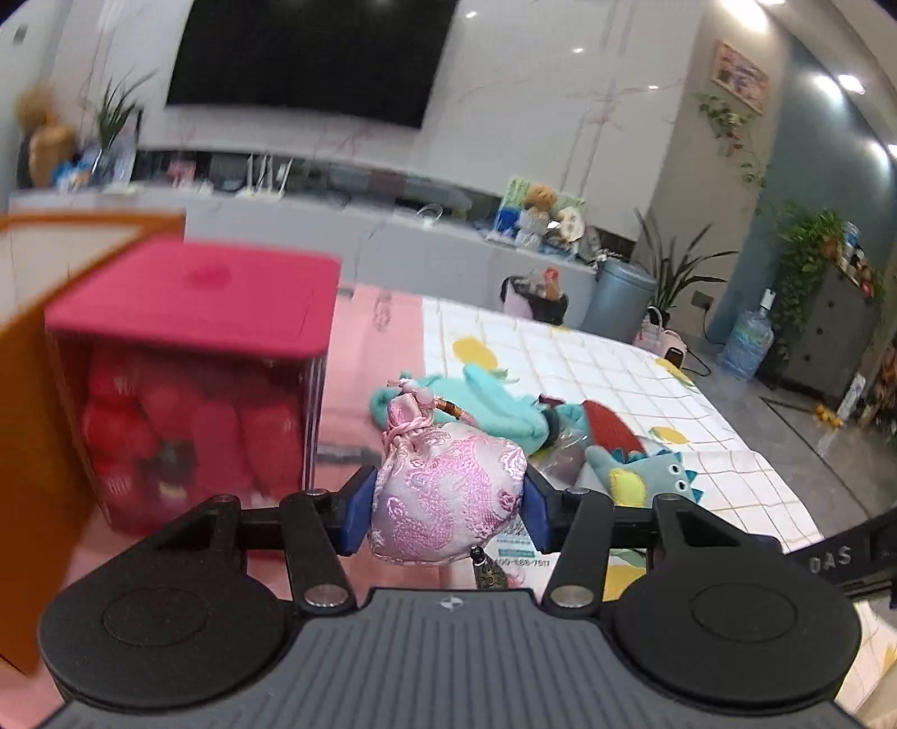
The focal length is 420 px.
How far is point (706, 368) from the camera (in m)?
2.041
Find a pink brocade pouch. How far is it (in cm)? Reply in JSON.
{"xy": [449, 481], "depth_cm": 12.6}
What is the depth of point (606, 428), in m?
0.314
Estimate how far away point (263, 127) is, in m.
1.454
